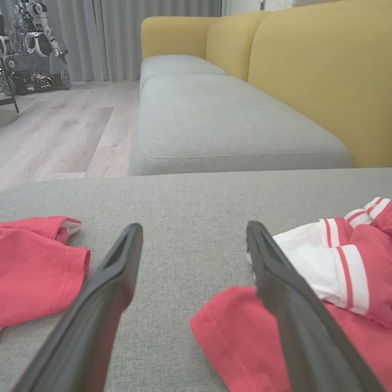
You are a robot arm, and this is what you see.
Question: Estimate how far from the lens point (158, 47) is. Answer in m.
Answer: roughly 2.617m

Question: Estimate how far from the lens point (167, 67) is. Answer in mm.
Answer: roughly 1786mm

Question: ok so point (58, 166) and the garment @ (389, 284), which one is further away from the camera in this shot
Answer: point (58, 166)

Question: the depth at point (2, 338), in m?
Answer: roughly 0.197m

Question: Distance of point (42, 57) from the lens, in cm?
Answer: roughly 277.8cm

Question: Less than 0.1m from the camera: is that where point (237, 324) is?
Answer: no

